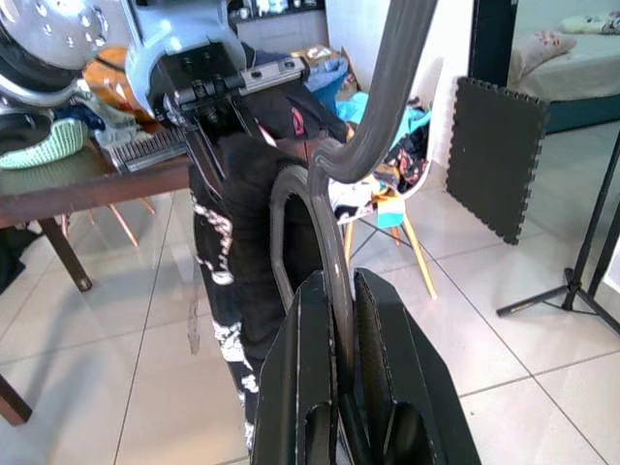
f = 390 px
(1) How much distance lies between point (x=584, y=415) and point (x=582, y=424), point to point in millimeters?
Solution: roughly 25 millimetres
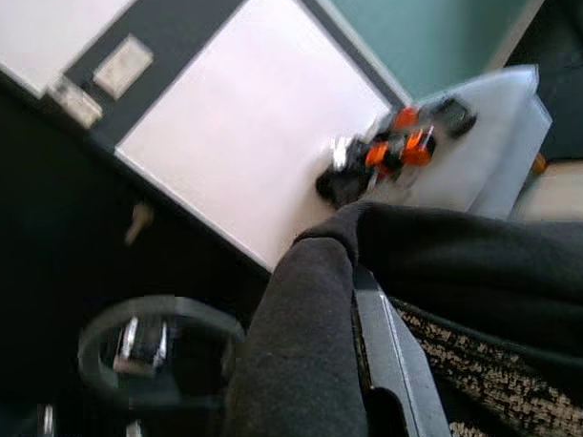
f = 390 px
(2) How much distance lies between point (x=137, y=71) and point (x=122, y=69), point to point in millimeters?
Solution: roughly 41 millimetres
